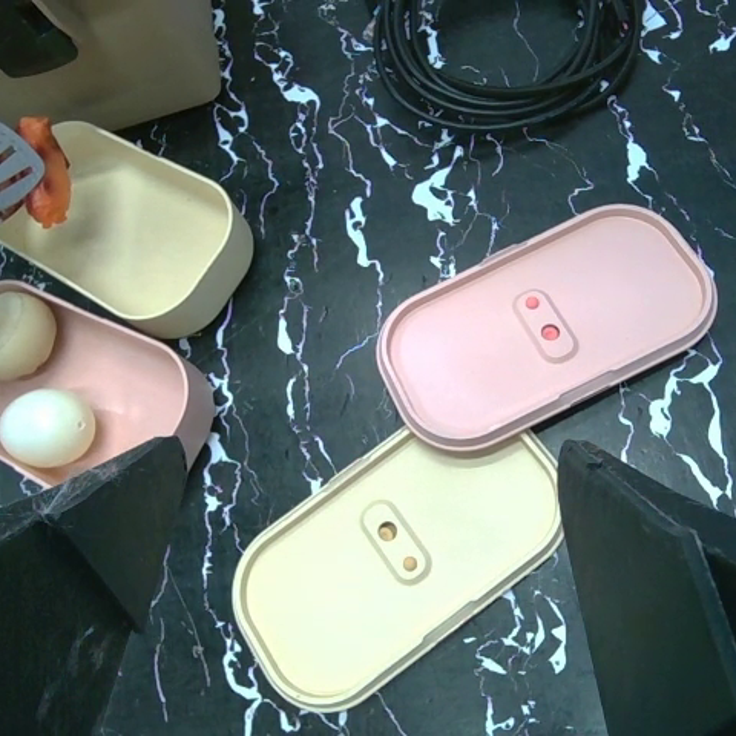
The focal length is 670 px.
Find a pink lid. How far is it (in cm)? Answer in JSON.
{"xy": [586, 302], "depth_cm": 37.4}
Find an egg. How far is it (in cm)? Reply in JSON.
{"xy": [48, 420], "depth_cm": 38.2}
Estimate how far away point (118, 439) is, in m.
0.413
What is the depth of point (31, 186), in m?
0.387
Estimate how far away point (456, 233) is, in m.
0.416
